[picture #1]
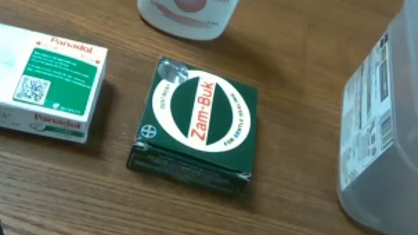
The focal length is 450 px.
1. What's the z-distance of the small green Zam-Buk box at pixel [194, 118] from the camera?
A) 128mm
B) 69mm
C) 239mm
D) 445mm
C)
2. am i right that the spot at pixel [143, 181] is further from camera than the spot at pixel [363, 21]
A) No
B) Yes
A)
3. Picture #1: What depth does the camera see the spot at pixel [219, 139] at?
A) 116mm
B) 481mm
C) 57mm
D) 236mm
D)
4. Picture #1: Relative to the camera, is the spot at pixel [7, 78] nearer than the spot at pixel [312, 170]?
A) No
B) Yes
B)
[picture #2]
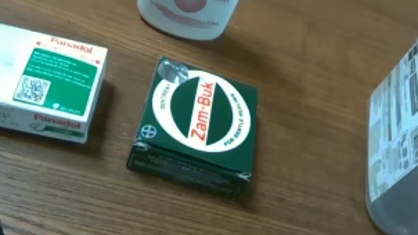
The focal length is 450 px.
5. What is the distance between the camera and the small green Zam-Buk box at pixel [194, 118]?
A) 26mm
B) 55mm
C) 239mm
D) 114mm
C)
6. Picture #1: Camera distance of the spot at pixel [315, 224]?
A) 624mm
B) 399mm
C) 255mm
C)
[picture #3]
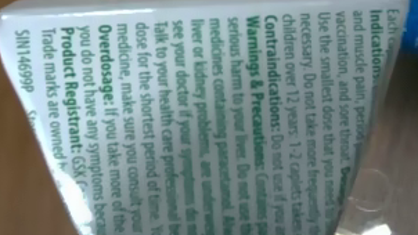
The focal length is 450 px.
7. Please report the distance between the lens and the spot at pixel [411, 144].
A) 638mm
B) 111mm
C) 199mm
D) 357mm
C)
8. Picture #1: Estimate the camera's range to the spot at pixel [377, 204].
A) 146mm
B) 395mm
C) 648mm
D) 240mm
D)
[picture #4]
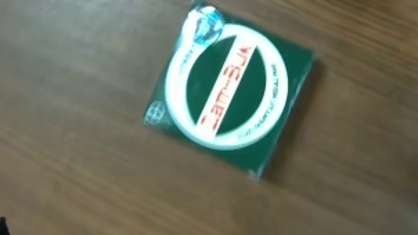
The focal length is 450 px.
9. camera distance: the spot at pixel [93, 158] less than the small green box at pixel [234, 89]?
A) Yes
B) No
B)
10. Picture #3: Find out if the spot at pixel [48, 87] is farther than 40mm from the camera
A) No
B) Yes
B)
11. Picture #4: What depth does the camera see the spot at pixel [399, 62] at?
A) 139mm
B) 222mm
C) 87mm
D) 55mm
B)
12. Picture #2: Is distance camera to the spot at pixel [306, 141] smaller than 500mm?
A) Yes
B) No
A)
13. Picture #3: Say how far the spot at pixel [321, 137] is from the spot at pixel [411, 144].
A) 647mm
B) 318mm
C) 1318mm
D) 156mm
D)
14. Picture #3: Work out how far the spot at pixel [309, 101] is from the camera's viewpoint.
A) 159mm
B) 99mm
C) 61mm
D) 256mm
C)
